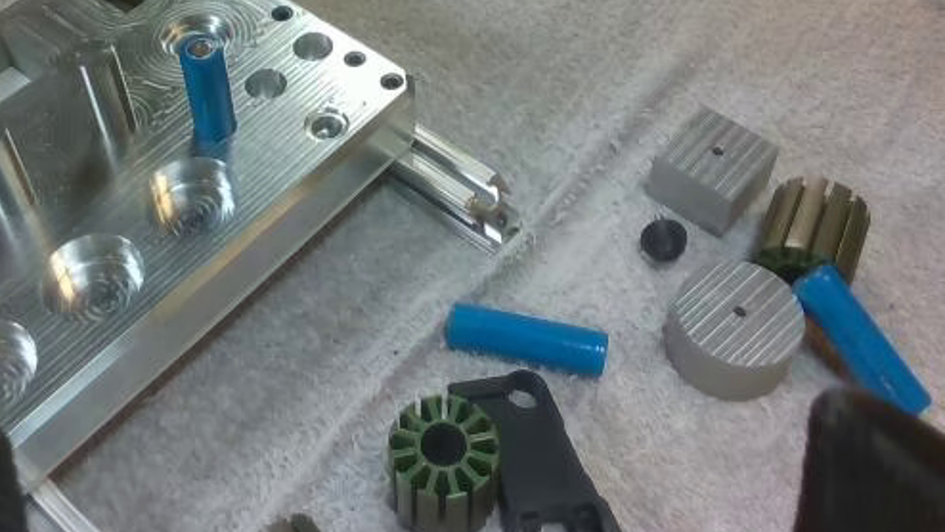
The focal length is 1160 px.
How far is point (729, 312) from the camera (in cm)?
45.0
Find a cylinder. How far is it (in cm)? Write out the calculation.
Pixel: (565, 347)
Edge pixels: (446, 322), (605, 355)
Size in the image = √((605 - 446)² + (355 - 322)²) = 162 px
True size ≈ 6.3 cm
Depth = focal length × true size / size in the image = 1160 × 6.3 / 162 = 45.1 cm
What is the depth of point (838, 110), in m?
0.552
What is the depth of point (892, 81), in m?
0.562
